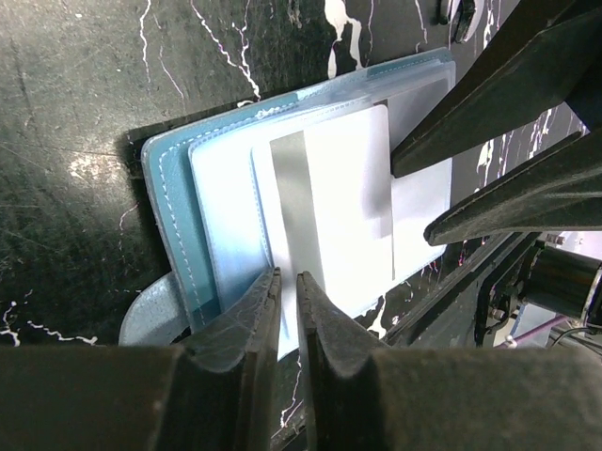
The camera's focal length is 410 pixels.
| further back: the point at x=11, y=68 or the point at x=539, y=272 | The point at x=539, y=272. |
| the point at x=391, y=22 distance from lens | 17 cm. |
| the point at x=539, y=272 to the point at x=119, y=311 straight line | 40 cm. |
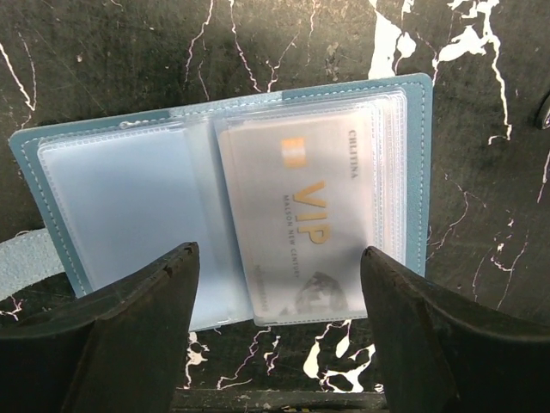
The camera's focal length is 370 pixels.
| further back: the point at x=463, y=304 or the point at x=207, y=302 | The point at x=207, y=302. |
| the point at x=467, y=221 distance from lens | 18 cm. |
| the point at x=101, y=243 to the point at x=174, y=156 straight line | 5 cm. |
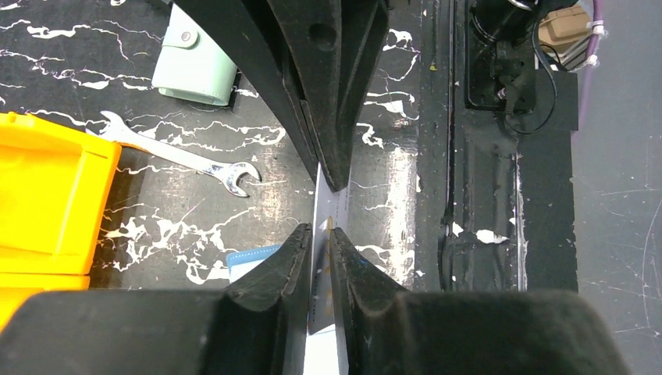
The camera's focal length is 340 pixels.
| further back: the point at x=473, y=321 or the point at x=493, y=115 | The point at x=493, y=115. |
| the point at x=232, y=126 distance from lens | 34 cm. |
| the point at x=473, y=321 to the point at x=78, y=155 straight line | 40 cm. |
